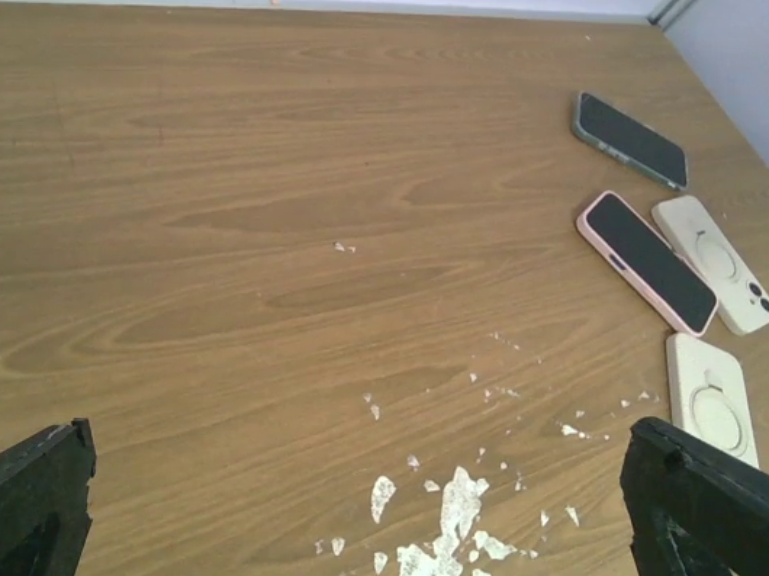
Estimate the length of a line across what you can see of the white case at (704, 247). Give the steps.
True size ≈ 14.8 cm
Edges: (671, 200), (759, 326)
Size in pixels = √((759 − 671)² + (326 − 200)²) = 154 px
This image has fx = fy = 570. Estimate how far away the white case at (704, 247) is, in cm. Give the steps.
Distance from the camera = focal length × true size ÷ size in pixels = 570 × 14.8 ÷ 154 = 54.8 cm
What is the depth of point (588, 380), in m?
0.452
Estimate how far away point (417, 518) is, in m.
0.350
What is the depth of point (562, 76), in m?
0.663
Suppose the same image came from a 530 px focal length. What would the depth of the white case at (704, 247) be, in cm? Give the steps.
Distance from the camera = focal length × true size ÷ size in pixels = 530 × 14.8 ÷ 154 = 50.9 cm
